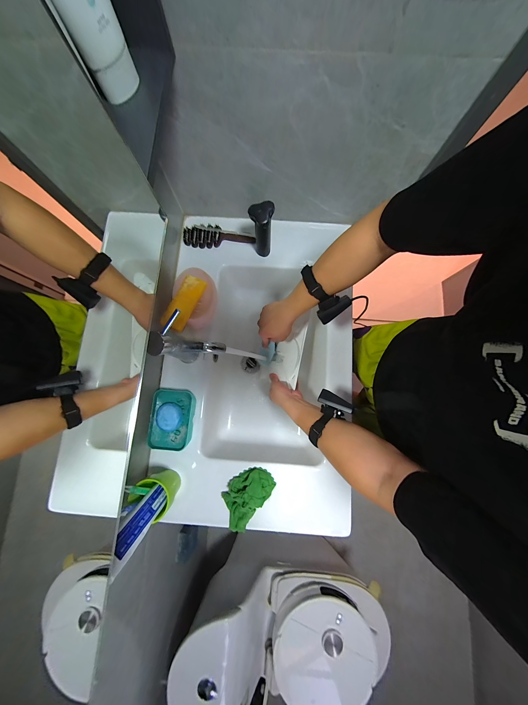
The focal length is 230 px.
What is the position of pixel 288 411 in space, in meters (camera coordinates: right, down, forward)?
(0.055, 0.130, 0.505)

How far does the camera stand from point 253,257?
629 millimetres

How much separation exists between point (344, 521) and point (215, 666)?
0.672 metres

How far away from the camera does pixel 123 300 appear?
0.498m

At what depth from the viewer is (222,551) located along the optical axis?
41.61 inches

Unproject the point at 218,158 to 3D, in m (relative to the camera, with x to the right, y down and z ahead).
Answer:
(-0.098, -0.417, 0.492)

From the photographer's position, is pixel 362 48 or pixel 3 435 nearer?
pixel 362 48

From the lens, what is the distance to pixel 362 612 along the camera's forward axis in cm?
78.3

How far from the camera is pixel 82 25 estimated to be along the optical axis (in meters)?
0.232

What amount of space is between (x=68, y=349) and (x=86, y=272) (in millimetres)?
311

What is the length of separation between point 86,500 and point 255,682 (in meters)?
0.854

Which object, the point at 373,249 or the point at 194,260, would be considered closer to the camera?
the point at 373,249

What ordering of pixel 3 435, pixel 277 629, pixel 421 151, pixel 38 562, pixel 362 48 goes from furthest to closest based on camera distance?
pixel 38 562, pixel 277 629, pixel 421 151, pixel 3 435, pixel 362 48

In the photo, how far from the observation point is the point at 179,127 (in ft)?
1.420

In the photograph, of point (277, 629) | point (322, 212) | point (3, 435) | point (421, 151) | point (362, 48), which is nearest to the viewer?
point (362, 48)

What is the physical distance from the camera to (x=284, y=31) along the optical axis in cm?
31.3

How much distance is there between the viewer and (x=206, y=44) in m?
0.328

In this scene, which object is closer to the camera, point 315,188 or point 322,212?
point 315,188

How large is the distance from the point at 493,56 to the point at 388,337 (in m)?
0.472

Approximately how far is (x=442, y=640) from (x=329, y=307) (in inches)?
67.39

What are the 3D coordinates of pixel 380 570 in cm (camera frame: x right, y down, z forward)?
(61.3, 114.7, 120.6)

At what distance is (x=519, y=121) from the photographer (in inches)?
8.24

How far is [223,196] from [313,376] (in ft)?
1.809
